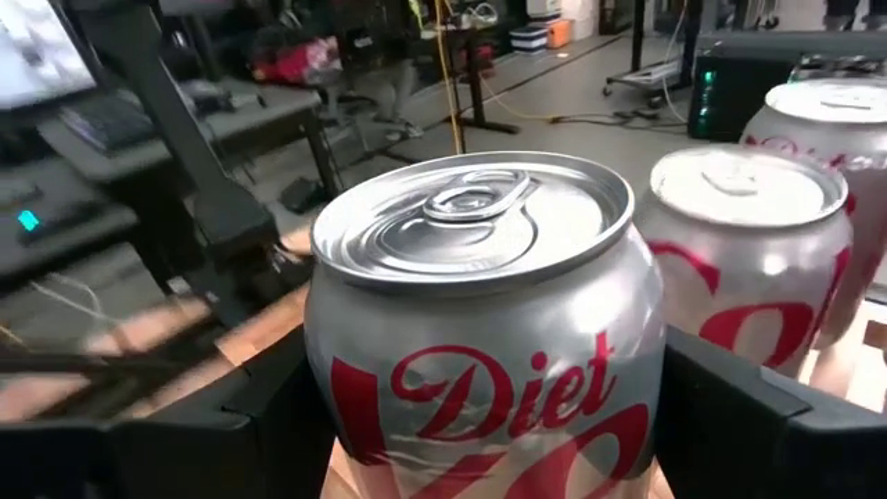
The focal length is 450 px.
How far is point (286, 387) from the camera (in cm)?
6.9
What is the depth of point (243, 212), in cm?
52.2
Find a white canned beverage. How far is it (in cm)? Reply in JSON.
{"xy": [821, 122], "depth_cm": 17.4}
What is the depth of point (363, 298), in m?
0.069
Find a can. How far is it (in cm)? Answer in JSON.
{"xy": [485, 334], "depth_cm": 6.4}
